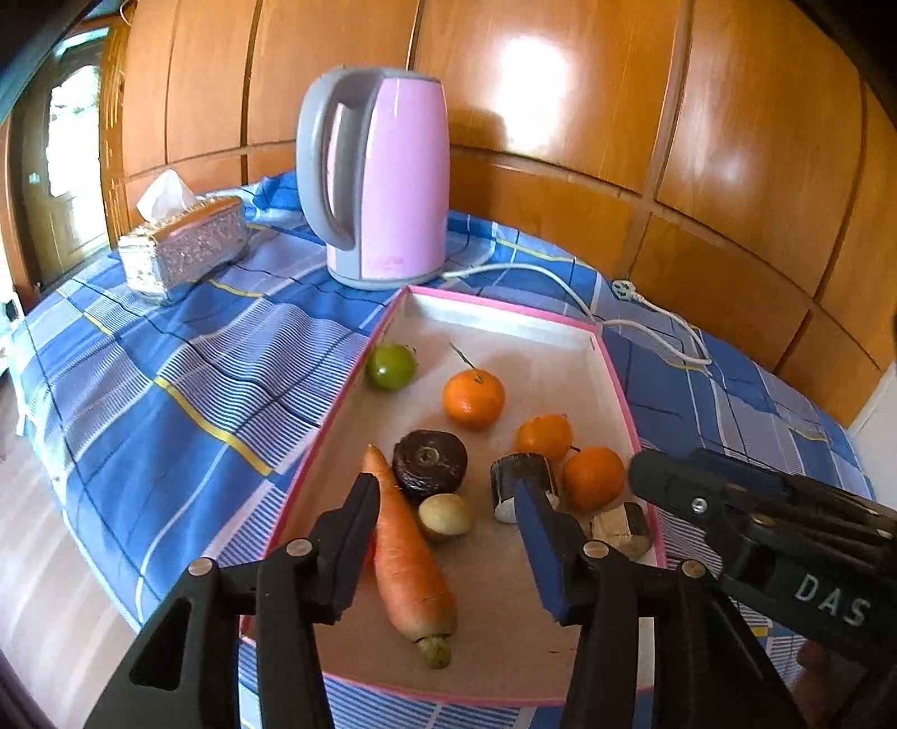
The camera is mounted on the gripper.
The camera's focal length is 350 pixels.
Would turning the camera left swing it toward or away from the silver tissue box seen at (185, 247)?
A: away from
B: toward
B
Leaving out the nearer of the pink kettle and the carrot to the camera, is the pink kettle the one left?
A: yes
B: no
A
Would it be accurate to say the pink kettle is farther from the camera than the dark round fruit seen at (429, 463)?
A: yes
B: no
A
Turn this picture through a full turn: is the silver tissue box seen at (185, 247) then on the left or right of it?
A: right
B: left
B
